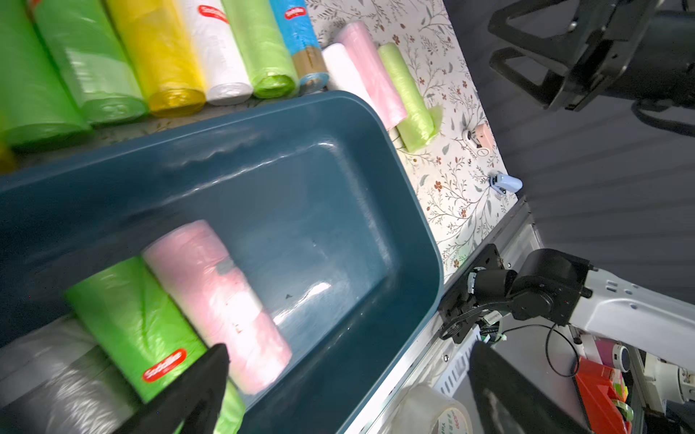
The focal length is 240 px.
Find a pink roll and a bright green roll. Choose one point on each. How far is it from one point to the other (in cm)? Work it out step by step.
Pink roll: pixel (189, 261), depth ≈ 17.4 cm
Bright green roll: pixel (269, 64), depth ≈ 23.9 cm
Offset across the image ≈ 17.4 cm
Depth offset = 23.9 - 17.4 = 6.5 cm
Distance = √(offset across the image² + depth offset²) = √(17.4² + 6.5²) = 18.6 cm
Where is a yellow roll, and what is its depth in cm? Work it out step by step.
Position in the image: (148, 23)
Edges: (133, 63), (188, 40)
Span in pixels = √((188 - 133)² + (63 - 40)²) = 60 px
Actual span ≈ 4.7 cm
Depth = focal length × actual span / span in pixels = 240 × 4.7 / 60 = 18.8 cm
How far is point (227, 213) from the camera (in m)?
0.234
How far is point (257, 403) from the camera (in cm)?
22.8
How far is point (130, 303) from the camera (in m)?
0.159
